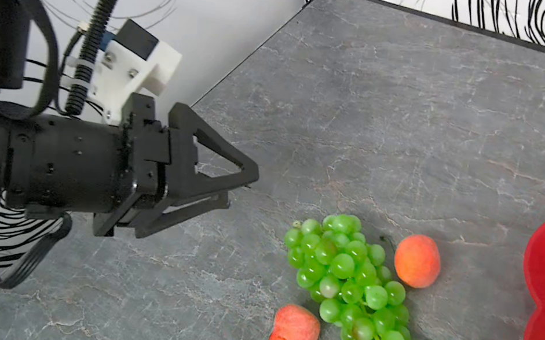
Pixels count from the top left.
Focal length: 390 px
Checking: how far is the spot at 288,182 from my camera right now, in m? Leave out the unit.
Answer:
0.455
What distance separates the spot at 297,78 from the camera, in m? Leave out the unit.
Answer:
0.562
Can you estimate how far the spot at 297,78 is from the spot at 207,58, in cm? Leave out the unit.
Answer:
17.9
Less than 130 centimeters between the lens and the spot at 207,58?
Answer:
Yes
